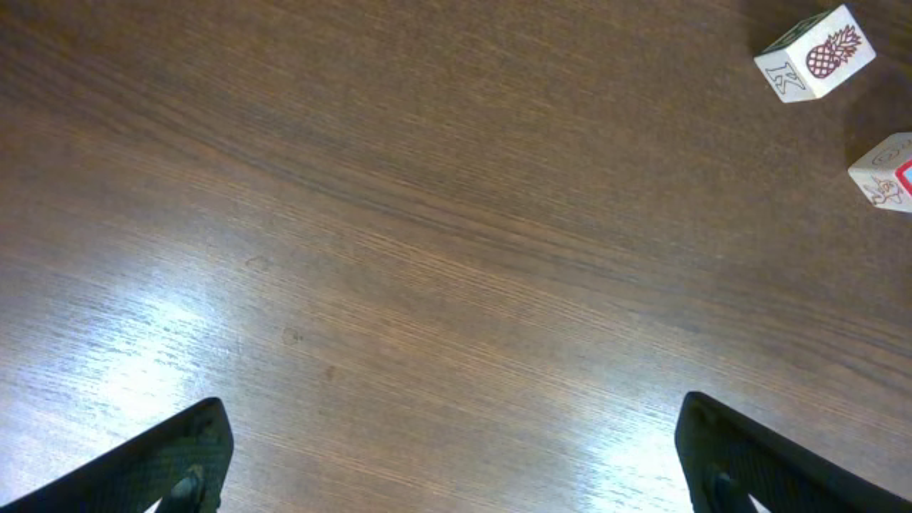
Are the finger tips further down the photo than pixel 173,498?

no

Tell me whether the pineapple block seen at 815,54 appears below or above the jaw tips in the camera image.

above

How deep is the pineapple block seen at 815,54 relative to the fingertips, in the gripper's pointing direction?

about 6.6 in

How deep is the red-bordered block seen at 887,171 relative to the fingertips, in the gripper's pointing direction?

about 6.2 in

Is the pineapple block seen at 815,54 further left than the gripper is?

no

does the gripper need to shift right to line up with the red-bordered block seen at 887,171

yes

